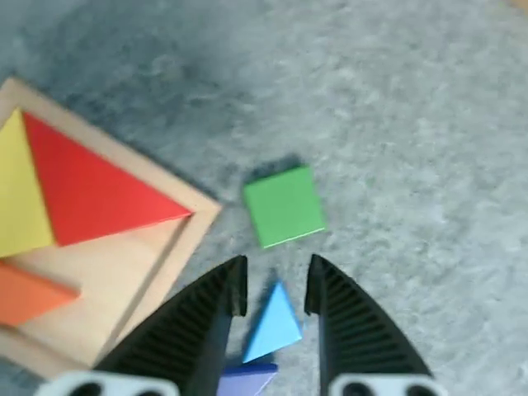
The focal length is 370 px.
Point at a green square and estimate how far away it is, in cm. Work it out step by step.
Position in the image: (285, 205)
Edge pixels: (251, 217), (319, 196)
Span in pixels = sqrt((319 - 251)^2 + (217 - 196)^2) = 71 px
True span ≈ 3.7 cm
Depth = focal length * true span / span in pixels = 370 * 3.7 / 71 = 19.3 cm
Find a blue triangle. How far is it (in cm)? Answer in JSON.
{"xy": [271, 323], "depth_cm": 19.5}
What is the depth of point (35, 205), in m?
0.18
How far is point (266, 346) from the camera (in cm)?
19.6
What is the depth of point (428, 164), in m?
0.21
